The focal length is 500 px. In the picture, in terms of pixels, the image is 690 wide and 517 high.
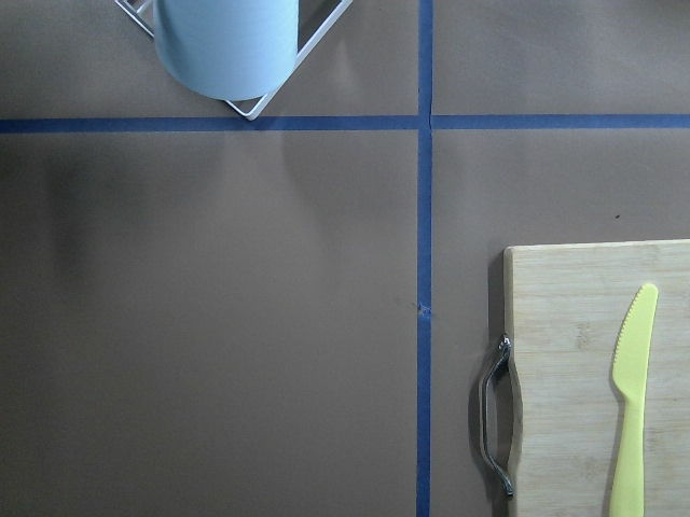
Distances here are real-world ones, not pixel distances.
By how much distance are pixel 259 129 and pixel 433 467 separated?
26.6 cm

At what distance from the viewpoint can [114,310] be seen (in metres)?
0.348

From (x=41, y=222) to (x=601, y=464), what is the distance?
16.39 inches

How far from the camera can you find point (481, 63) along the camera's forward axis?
343 millimetres

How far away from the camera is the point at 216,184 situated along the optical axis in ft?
1.135

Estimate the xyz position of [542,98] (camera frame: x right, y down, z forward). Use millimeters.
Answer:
(135, -112, 344)

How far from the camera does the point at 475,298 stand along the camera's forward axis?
0.349 meters

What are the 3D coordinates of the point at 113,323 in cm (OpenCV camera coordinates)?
(-16.1, 4.3, 34.9)

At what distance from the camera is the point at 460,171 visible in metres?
0.346

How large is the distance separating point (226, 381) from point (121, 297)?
94 millimetres

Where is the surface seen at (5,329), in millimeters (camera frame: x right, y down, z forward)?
(-236, 47, 348)

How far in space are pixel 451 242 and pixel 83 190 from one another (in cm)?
25.7

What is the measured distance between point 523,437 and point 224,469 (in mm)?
207

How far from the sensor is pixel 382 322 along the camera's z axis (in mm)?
349

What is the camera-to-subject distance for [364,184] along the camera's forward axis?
0.346 meters

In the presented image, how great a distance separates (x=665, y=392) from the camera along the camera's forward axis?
1.099 feet

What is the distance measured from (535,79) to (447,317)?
174 millimetres

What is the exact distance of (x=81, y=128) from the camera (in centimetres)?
34.4
